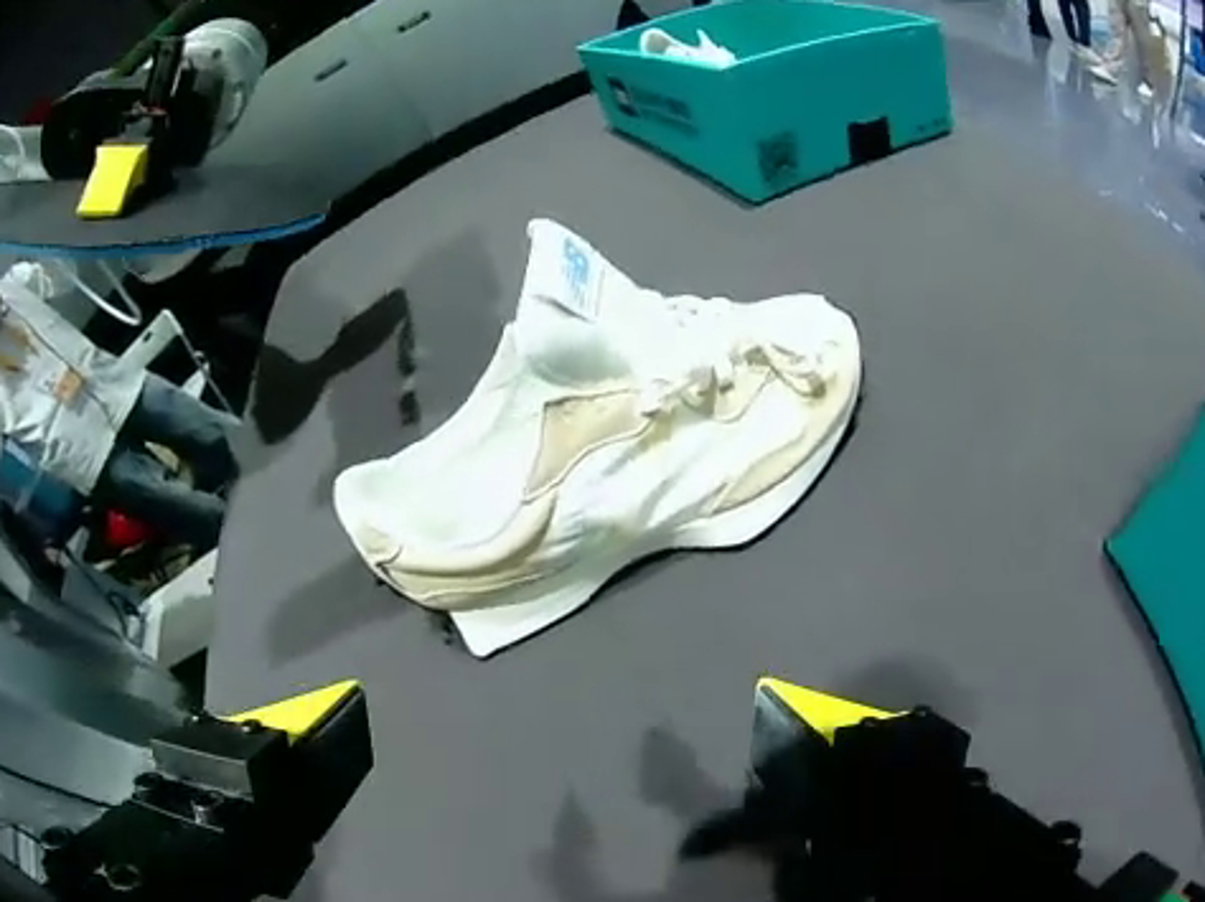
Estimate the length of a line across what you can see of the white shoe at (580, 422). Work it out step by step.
Actual span ≈ 15.3 cm
Opposite edges: (494, 357), (739, 543)
Span in pixels = √((739 − 494)² + (543 − 357)²) = 308 px
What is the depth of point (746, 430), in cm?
24.1
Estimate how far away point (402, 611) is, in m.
0.337
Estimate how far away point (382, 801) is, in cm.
26.8
